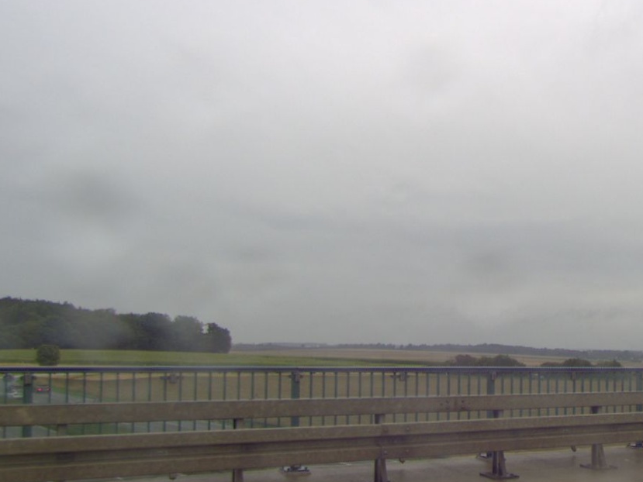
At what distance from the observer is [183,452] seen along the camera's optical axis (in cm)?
617

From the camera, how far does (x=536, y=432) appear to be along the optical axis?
7322 millimetres

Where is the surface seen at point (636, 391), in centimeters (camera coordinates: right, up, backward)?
(358, -163, -816)

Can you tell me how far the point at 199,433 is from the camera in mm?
6192

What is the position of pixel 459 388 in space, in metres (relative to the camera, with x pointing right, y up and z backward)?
(1.53, -1.58, -8.35)

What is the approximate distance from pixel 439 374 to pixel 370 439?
176 centimetres

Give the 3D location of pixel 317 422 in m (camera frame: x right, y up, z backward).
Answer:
(-0.03, -1.48, -6.49)

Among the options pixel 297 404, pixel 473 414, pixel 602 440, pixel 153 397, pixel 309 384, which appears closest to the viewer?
pixel 297 404

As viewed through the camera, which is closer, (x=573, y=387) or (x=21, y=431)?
(x=21, y=431)

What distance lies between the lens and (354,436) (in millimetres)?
6742

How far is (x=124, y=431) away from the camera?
6.01 metres

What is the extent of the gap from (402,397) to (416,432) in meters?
0.33

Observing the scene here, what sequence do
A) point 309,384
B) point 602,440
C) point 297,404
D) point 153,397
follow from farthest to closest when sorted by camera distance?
1. point 602,440
2. point 309,384
3. point 153,397
4. point 297,404

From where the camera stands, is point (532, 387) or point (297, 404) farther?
point (532, 387)

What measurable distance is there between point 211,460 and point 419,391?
2036 mm

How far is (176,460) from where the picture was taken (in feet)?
20.0

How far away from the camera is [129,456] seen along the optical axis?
20.0 feet

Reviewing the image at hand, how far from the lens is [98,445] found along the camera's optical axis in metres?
5.96

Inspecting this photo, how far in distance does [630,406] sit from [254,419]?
401cm

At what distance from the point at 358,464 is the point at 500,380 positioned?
6.85 feet

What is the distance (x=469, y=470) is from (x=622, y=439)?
296 centimetres

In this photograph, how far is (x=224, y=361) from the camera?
757cm

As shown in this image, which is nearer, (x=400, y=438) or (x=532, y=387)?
(x=400, y=438)
